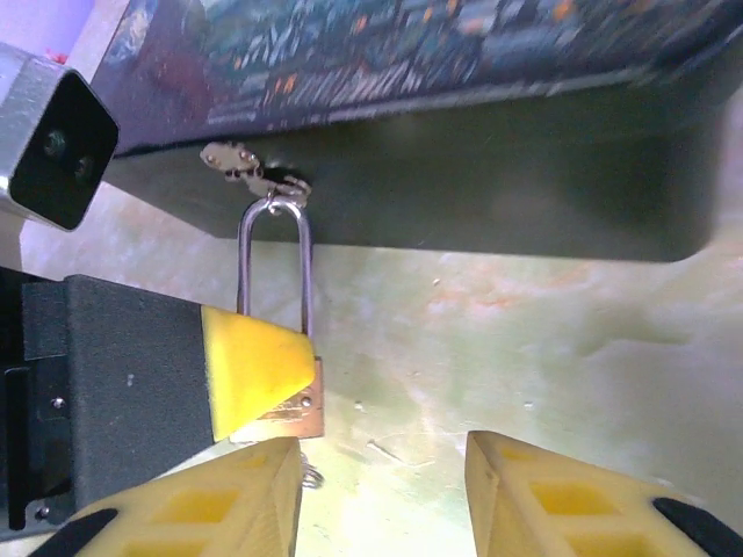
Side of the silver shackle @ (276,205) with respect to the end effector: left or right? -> It's left for the silver shackle @ (276,205).
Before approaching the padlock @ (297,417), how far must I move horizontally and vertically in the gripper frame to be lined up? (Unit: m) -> Move the gripper 0.029 metres to the left and 0.039 metres down.
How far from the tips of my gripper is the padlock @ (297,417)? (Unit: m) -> It's 0.073 metres.
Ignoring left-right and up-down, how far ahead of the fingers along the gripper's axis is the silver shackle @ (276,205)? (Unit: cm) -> 7.8 centimetres in the pointing direction.
